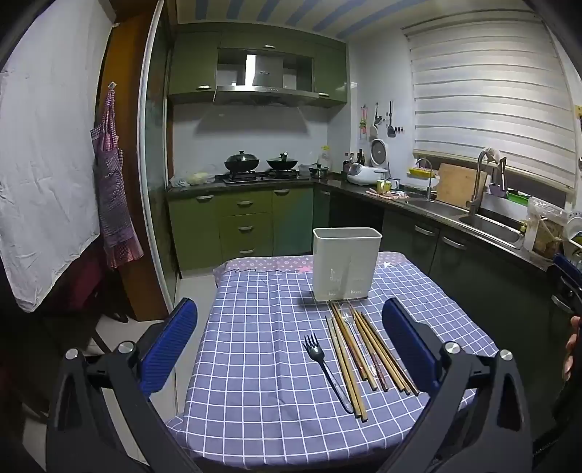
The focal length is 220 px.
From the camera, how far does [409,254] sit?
3.603ft

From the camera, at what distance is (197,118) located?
1.894 metres

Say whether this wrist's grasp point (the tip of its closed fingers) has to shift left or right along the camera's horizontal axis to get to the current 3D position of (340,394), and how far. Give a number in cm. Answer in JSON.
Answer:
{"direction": "right", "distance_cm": 7.9}

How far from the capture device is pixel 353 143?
2110 millimetres

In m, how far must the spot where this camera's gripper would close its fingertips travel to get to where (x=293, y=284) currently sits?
0.452

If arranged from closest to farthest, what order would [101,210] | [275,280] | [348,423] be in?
[348,423] < [275,280] < [101,210]

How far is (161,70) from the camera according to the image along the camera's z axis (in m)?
1.154

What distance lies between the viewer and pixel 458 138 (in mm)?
1143

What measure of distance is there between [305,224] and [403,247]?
3.677ft

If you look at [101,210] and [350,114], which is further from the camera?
[350,114]

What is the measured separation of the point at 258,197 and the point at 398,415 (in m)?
1.801

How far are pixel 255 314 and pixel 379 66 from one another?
2.332 metres

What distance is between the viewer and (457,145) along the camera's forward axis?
1173 mm

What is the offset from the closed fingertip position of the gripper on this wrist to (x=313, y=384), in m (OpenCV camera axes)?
(0.038, 0.193, 0.165)

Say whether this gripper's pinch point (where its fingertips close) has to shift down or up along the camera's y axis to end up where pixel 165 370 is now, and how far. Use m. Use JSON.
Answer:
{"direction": "down", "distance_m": 0.020}

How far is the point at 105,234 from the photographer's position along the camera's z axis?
939mm

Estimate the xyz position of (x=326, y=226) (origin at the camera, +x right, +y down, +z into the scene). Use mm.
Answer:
(325, -105, 1927)

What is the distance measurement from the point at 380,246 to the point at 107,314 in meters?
2.090

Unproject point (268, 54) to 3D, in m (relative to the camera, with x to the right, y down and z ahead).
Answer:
(-0.193, -1.779, 1.617)

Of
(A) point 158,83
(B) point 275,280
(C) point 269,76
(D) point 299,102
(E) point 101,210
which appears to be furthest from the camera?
(D) point 299,102

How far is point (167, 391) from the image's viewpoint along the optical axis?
2.746ft

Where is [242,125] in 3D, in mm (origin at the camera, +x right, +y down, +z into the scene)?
(-475, -1176, 2085)

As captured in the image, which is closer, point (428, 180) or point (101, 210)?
point (101, 210)

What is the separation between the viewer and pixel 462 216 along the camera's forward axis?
3.187 feet

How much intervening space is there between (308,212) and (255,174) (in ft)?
2.025

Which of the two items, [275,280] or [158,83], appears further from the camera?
[158,83]

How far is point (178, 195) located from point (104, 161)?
0.800m
